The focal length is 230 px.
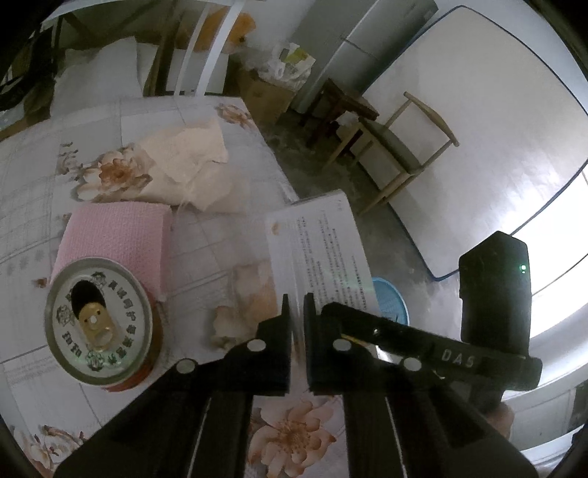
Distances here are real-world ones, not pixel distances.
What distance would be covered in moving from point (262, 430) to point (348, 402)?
5.64 inches

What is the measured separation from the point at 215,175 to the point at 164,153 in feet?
0.194

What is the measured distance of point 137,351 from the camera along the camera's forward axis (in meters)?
0.067

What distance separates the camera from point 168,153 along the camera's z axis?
0.171 m

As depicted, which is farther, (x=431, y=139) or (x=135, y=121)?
(x=431, y=139)

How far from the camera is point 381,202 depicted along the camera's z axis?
4.689 feet

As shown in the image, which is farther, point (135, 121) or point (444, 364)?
point (135, 121)

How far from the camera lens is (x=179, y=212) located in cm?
20.9

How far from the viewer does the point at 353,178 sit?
1.441m

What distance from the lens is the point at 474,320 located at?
0.131 m

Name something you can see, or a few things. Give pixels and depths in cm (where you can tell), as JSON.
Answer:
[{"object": "wooden chair", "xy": [396, 147], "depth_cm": 101.4}, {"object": "fridge", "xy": [352, 48]}, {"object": "pink cloth", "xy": [117, 235]}, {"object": "opened can", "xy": [99, 319]}, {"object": "blue basket", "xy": [393, 301], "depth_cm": 73.8}]

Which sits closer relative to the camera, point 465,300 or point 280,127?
point 465,300

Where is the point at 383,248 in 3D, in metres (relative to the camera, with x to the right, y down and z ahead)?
(0.506, 0.007, 1.211)

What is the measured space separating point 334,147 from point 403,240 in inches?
32.33

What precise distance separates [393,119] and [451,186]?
55.0cm

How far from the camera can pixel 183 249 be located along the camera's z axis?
193 mm

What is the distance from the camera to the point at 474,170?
978 mm

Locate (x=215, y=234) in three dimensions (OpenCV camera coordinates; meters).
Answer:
(-0.079, -0.013, 0.218)
